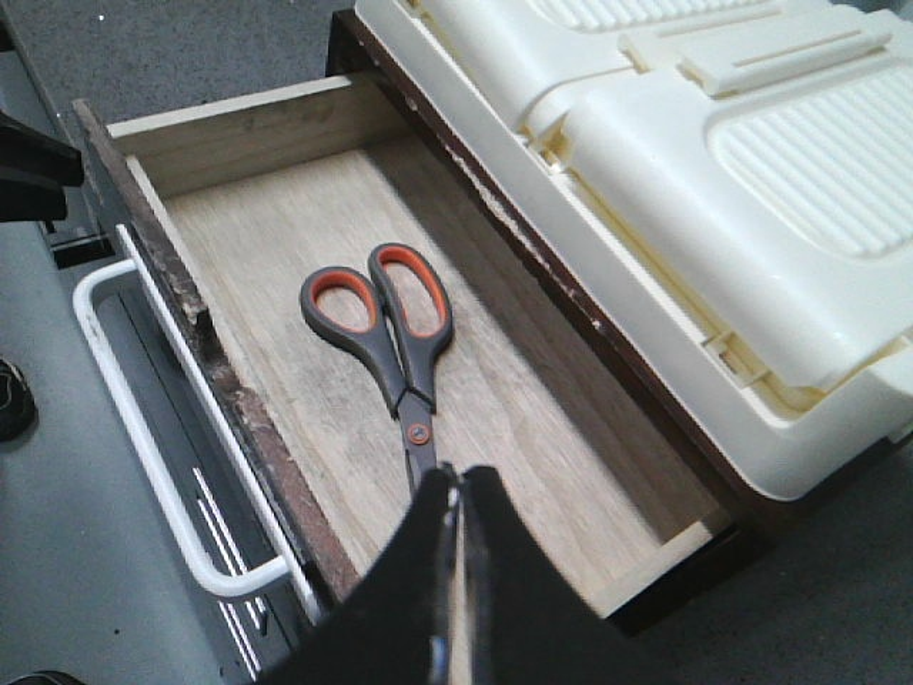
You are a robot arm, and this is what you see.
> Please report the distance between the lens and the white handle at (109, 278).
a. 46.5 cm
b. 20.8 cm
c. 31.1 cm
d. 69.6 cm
c. 31.1 cm
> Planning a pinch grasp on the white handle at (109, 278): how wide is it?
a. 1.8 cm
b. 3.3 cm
b. 3.3 cm
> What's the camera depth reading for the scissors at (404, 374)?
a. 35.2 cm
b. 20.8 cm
a. 35.2 cm
